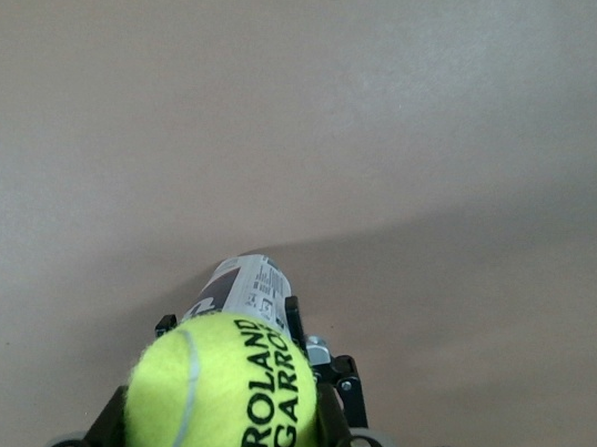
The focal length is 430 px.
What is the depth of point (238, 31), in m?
0.375
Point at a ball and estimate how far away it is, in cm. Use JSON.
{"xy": [224, 419], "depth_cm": 11.7}
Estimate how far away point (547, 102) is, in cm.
36.5
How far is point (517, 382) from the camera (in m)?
0.415
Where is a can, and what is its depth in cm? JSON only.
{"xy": [236, 287], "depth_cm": 24.0}
